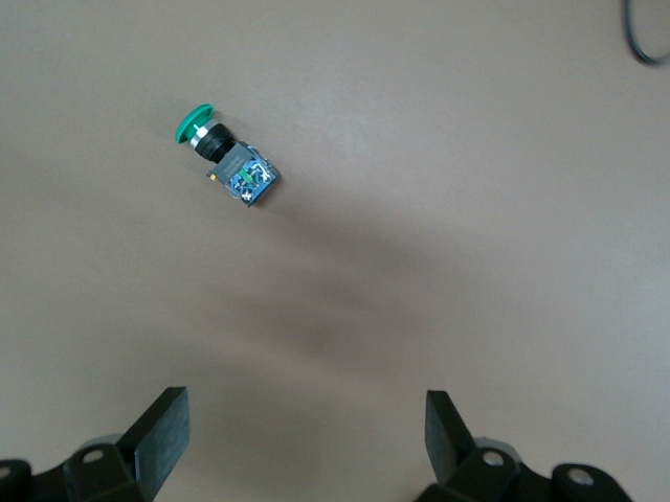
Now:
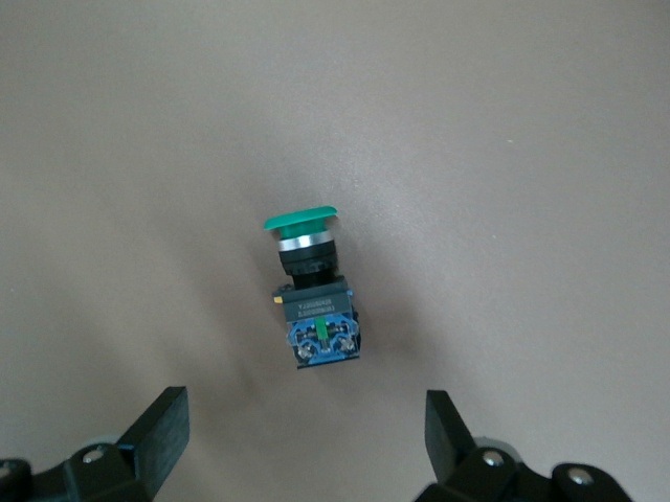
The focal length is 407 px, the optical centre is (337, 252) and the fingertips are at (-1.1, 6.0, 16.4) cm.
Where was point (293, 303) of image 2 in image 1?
[221, 172]
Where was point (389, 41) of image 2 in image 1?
out of view
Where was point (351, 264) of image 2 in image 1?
[247, 135]
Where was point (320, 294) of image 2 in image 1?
[232, 156]
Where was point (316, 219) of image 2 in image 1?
[198, 114]
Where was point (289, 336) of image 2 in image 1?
[231, 192]
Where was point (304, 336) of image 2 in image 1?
[240, 187]
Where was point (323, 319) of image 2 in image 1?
[243, 170]
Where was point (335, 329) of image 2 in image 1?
[253, 171]
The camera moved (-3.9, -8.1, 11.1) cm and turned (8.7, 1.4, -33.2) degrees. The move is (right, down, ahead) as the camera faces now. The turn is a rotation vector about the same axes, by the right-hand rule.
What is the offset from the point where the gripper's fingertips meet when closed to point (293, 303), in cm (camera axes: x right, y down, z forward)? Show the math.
Same point in image 1: (221, 172)
Lens distortion: small
With the camera's turn undone = (221, 172) rotated by (-8.7, -1.4, 33.2) degrees = (259, 180)
Disparity in y = 180 - 303 = -123 px
Pixels from centre = 180 - 252 = -72 px
Depth = (focal length * move down - pixels from centre * move ahead) / disparity = (407 * (-8.1) - (-72) * 11.1) / (-123) = (-3296.7 - (-799.2)) / (-123) = -2497.5 / (-123) = 20.3 cm
Right of the camera = (x - centre x) * depth / focal length = (293 - 337) * 20.3 / 407 = -2.2 cm
Down from the camera = (y - centre y) * depth / focal length = (303 - 252) * 20.3 / 407 = 2.5 cm
From the fingertips = (right, down, depth) - fingertips = (-2.2, 2.5, 20.3) - (-1.1, 6.0, 16.4) = (-1.1, -3.5, 3.9) cm
If I closed now, would that point be between the fingertips? no
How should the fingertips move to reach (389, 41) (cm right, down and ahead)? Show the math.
Same point in image 1: out of view, so can't triangulate
Depth by eye: about 21.7 cm
Right of the camera: about 2.8 cm
Down from the camera: about -11.4 cm
From the fingertips = (right, down, depth) - fingertips = (2.8, -11.4, 21.7) - (-1.1, 6.0, 16.4) = (3.9, -17.4, 5.3) cm
If I closed now, would that point be between the fingertips? no
